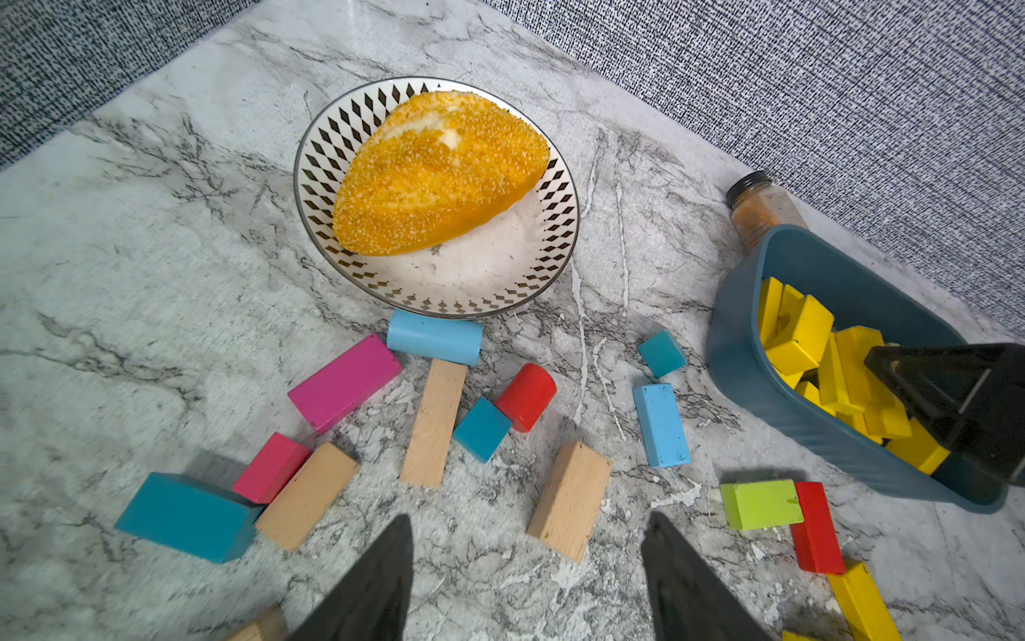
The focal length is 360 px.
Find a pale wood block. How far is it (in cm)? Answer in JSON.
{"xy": [567, 510], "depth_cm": 21.5}
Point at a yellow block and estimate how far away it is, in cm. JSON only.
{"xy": [856, 591], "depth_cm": 26.3}
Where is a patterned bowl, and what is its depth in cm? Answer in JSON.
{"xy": [475, 276], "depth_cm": 27.6}
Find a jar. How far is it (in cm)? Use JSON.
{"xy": [759, 201], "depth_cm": 36.1}
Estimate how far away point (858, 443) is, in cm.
25.4
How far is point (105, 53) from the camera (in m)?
0.285
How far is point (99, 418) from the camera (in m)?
0.194
